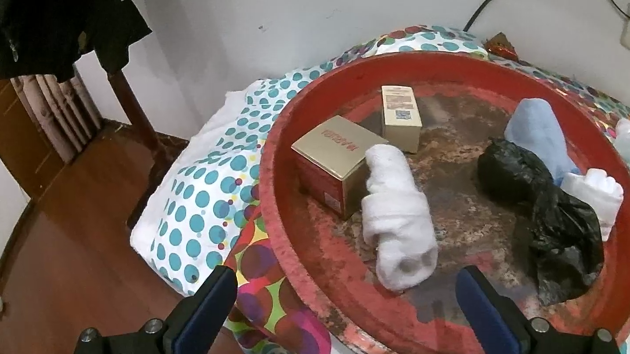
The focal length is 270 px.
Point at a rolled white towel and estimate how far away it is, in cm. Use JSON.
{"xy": [396, 218], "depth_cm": 12.6}
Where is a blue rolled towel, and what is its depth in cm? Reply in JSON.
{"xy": [536, 134], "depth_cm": 18.5}
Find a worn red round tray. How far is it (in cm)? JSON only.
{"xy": [277, 174], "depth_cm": 16.6}
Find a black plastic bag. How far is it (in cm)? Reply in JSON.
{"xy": [536, 200], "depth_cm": 14.2}
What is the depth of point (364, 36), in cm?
46.9
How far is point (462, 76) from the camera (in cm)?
28.2
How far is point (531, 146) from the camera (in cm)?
18.8
